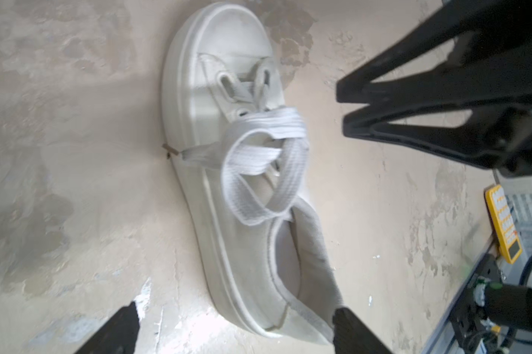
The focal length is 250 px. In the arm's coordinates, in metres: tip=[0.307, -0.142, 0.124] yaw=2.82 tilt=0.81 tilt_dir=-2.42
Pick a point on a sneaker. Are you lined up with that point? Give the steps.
Sneaker: at (238, 142)
Spot straight below the gripper: (164, 279)
Offset right in the image ≈ 0.011 m
Offset up in the image ≈ 0.073 m
Image right, in the arm's axes = (cos(yaw), sin(yaw)) = (cos(2.82), sin(2.82)) = (-0.949, 0.316)
Image up, in the arm's axes = (-sin(yaw), cos(yaw)) = (-0.316, -0.949)
Move = offset right · image right + offset up · image up = 0.011 · (-0.949, 0.316) + 0.073 · (-0.316, -0.949) = (-0.034, -0.066) m
New position = tip + move = (0.307, -0.142) + (-0.034, -0.066) = (0.273, -0.208) m
Length of the move = √((-0.034)² + (-0.066)²) = 0.074 m
Lined up (within 0.02 m)? 0.074 ≥ 0.02, so no
